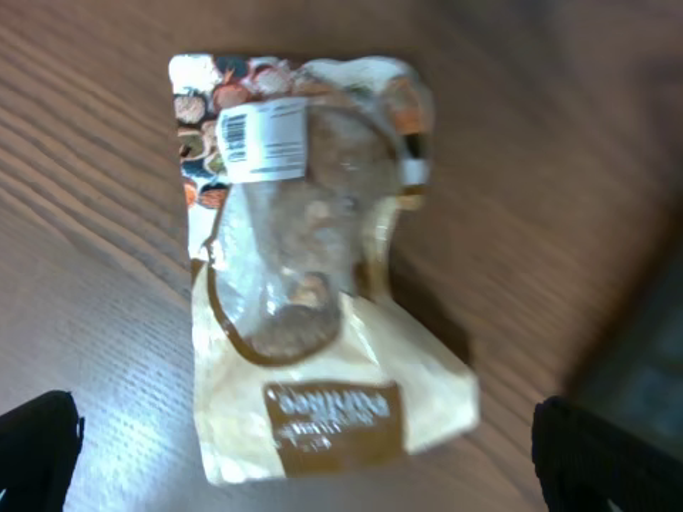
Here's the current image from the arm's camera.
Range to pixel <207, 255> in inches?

About 9.6in

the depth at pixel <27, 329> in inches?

About 9.2in

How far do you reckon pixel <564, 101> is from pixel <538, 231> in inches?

About 3.0in

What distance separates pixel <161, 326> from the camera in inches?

About 9.7in

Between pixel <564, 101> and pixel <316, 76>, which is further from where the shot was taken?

Pixel <564, 101>

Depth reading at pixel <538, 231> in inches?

About 10.8in

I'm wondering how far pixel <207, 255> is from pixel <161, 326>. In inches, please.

About 1.8in

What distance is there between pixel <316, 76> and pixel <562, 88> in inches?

About 5.9in

